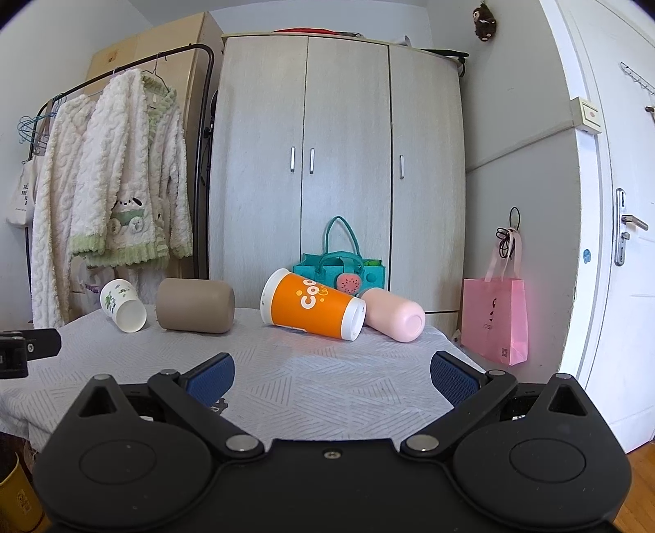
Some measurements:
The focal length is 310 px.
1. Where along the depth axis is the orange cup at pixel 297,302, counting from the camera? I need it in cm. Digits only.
41.4
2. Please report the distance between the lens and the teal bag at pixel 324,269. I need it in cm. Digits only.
94.4
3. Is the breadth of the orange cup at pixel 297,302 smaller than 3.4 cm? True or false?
false
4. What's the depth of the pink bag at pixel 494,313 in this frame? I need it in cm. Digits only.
89.0
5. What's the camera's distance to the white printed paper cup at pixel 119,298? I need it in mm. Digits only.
367
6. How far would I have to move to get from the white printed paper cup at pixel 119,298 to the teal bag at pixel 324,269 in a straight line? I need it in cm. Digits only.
64.8
